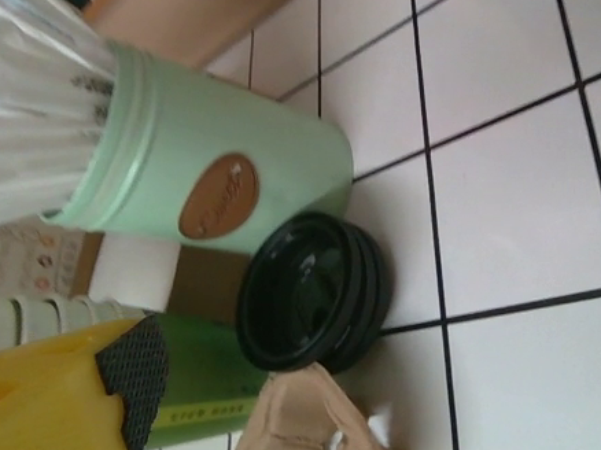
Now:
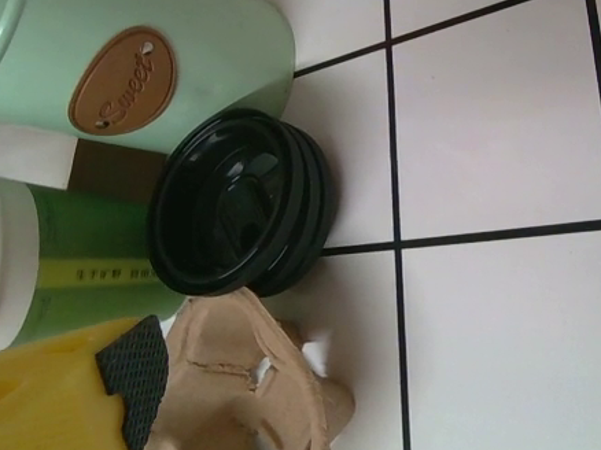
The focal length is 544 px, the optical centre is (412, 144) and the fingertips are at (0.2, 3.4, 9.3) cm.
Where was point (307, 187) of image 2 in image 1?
[365, 275]
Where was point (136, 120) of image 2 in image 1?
[227, 226]
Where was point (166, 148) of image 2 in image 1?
[251, 249]
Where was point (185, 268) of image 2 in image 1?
[267, 349]
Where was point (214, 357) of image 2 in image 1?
[292, 430]
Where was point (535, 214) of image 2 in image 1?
[555, 286]
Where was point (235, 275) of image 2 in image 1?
[307, 352]
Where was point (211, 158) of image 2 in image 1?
[287, 255]
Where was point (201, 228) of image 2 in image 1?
[279, 315]
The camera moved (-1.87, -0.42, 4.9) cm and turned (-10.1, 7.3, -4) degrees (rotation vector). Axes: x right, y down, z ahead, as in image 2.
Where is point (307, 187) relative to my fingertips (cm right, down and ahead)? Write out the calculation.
Match in image 1: (365, 275)
Lens distortion: small
Corrected for the turn = (365, 275) rotated by (10.1, -7.3, 4) degrees = (290, 172)
Parallax in x = 290 − 307 = -17 px
Pixels from centre = 290 − 412 = -122 px
Depth = (focal length × move right − pixels from centre × move ahead) / parallax = (544 × (-1.87) − (-122) × 4.9) / (-17) = (-1017.28 − (-597.8)) / (-17) = -419.48 / (-17) = 24.7 cm
Right of the camera = (x − centre x) × depth / focal length = (307 − 412) × 24.7 / 544 = -4.8 cm
Down from the camera = (y − centre y) × depth / focal length = (187 − 144) × 24.7 / 544 = 2.0 cm
Offset = (right, down, depth) − fingertips = (-4.8, 2.0, 24.7) − (0.2, 3.4, 9.3) = (-5.0, -1.4, 15.4) cm
Between the fingers? no
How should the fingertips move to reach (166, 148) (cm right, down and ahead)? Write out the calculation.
Match in image 1: (251, 249)
Lens distortion: small
Corrected for the turn = (251, 249) rotated by (10.1, -7.3, 4) degrees = (172, 140)
Parallax in y = 140 − 148 = -8 px, too small to triangulate
Estimated depth ≈ 28.4 cm
Right of the camera = (x − centre x) × depth / focal length = (166 − 412) × 28.4 / 544 = -12.8 cm
Down from the camera = (y − centre y) × depth / focal length = (148 − 144) × 28.4 / 544 = 0.2 cm
Offset = (right, down, depth) − fingertips = (-12.8, 0.2, 28.4) − (0.2, 3.4, 9.3) = (-13.0, -3.2, 19.1) cm
Between the fingers? no
